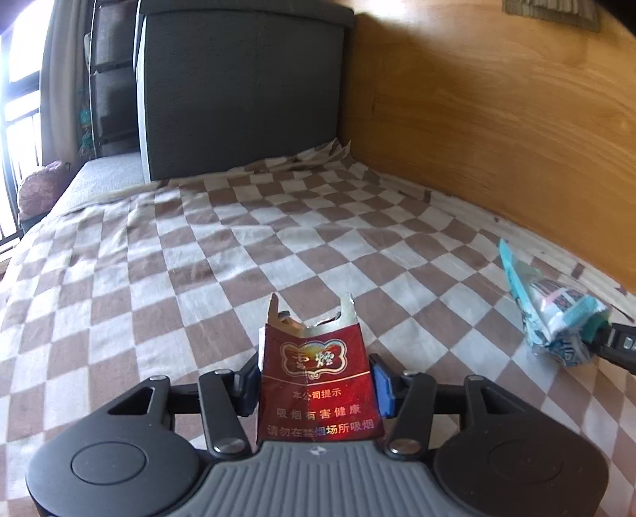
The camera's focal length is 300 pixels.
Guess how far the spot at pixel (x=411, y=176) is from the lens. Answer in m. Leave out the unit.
0.435
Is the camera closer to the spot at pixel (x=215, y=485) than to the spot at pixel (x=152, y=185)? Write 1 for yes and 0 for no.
1
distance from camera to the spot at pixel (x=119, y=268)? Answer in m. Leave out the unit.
0.239
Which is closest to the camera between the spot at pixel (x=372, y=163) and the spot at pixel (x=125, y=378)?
spot at pixel (x=125, y=378)
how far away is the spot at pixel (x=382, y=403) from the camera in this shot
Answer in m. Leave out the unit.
0.107
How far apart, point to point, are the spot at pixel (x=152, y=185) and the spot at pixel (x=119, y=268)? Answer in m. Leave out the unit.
0.202
